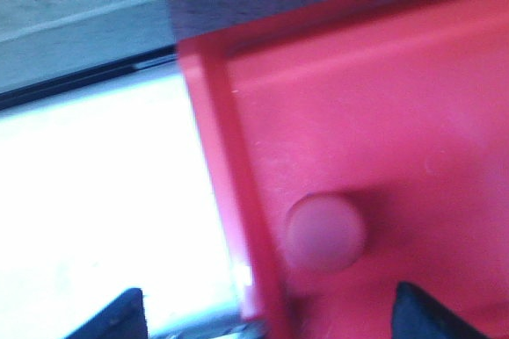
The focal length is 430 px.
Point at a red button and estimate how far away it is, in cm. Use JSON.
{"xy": [323, 232], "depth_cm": 19.4}
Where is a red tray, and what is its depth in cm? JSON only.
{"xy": [447, 114], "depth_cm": 26.5}
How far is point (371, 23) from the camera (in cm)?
27.0
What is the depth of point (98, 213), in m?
0.285
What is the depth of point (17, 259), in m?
0.288
